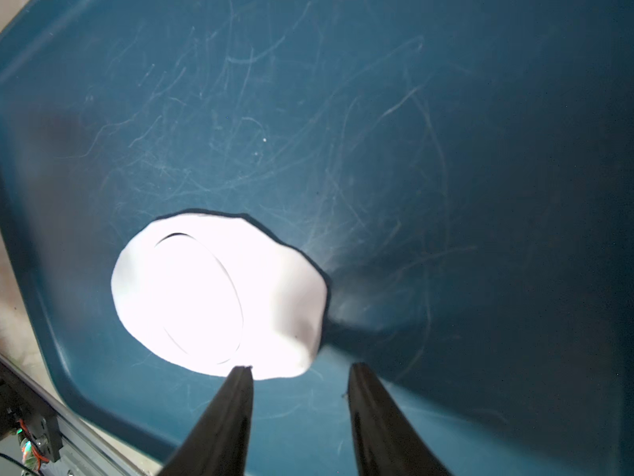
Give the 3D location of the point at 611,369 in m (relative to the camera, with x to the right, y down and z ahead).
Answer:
(0.081, 0.034, 0.080)

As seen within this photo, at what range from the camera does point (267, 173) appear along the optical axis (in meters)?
0.106

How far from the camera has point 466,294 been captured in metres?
0.089

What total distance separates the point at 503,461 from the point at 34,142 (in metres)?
0.304

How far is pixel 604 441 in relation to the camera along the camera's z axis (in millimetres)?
85

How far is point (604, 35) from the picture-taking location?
65 millimetres

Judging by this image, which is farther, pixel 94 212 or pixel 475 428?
pixel 94 212

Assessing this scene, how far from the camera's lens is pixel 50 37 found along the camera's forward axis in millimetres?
141

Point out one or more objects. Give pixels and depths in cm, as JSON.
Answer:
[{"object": "dark blue plastic tray", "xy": [408, 123], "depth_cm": 8.4}]

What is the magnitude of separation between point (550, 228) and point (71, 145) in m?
0.236

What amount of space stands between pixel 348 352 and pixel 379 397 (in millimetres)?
30

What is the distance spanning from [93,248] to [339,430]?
0.184m

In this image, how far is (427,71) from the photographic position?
0.079 m

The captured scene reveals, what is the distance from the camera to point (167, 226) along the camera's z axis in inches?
5.22

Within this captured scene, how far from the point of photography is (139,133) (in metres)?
0.129

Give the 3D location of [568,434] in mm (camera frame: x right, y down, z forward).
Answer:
(76, 56, 88)

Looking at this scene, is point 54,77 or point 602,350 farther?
point 54,77

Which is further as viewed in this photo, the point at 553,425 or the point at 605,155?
the point at 553,425
